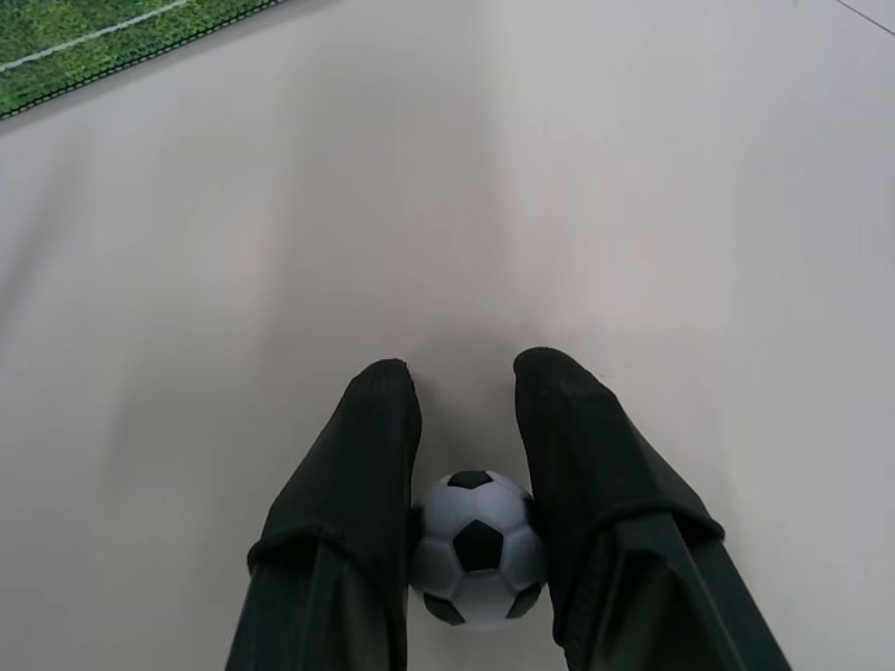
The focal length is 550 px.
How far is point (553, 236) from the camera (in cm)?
12.0
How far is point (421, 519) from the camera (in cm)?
7.6
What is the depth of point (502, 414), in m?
0.10
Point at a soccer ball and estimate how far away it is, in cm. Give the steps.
Position in the image: (477, 545)
Opposite edges: (477, 471), (477, 629)
Apparent size = 629 - 471 = 158 px
Real size ≈ 2.0 cm
Depth = focal length * real size / apparent size = 550 * 2.0 / 158 = 7.0 cm
